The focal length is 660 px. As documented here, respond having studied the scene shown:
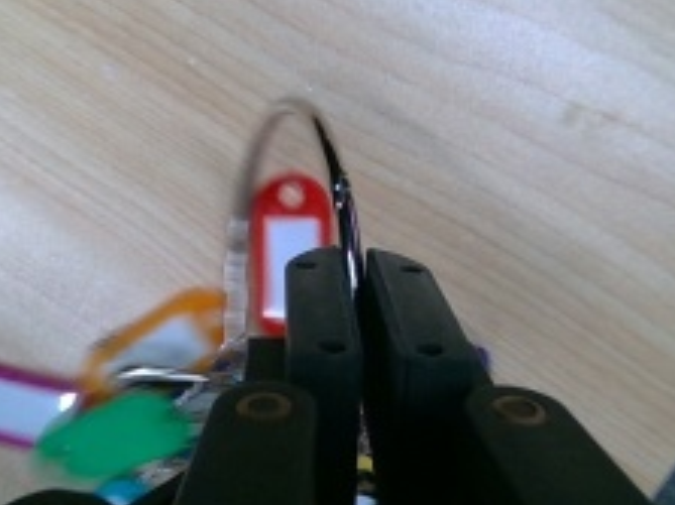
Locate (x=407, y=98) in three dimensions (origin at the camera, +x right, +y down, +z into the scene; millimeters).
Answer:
(19, -42, 183)

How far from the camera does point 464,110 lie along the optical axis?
7.30 inches

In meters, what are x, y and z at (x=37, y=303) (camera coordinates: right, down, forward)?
(-0.084, 0.014, 0.178)

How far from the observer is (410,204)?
0.186 meters

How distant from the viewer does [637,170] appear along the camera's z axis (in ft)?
0.631

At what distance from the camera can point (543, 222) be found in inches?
7.52

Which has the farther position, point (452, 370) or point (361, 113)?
point (361, 113)

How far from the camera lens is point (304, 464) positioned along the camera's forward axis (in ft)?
0.209

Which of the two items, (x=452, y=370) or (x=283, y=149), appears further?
(x=283, y=149)

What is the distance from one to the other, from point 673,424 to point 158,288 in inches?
6.23

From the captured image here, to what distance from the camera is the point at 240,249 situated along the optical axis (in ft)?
0.598

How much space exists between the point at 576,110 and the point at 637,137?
0.064 ft

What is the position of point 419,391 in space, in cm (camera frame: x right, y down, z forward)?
(1.0, 1.7, 7.9)

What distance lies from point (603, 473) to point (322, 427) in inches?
1.26

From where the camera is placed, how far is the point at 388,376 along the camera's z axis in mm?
82

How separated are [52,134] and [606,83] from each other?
152mm

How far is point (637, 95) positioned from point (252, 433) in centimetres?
16.5

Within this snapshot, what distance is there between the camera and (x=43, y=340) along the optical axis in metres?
0.179

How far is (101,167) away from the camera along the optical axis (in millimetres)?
176
